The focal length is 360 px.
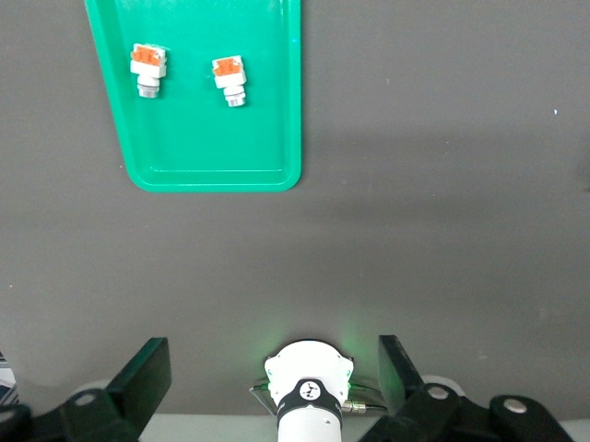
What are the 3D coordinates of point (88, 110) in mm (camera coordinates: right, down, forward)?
(-311, -170, 524)

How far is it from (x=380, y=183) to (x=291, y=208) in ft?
0.489

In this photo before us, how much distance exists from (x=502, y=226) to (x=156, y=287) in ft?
2.083

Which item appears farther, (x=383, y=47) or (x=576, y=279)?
(x=576, y=279)

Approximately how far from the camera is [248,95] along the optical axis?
20.13 inches

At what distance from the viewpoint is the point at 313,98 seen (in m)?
0.512

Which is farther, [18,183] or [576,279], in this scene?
[576,279]

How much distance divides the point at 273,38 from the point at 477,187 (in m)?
0.386

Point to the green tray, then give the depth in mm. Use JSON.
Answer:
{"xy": [277, 110], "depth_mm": 521}

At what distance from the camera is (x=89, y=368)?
2.603 ft

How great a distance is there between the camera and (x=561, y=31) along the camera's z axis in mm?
465

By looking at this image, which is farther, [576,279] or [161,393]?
[576,279]

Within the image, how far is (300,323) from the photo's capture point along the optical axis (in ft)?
2.355

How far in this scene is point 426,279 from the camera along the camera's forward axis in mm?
661

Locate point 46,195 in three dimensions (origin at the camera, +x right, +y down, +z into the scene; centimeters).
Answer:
(-42.0, -4.9, 59.2)

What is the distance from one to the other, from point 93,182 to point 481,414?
0.627 m

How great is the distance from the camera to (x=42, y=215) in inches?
23.98

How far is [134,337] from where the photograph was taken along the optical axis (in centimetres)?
74.4
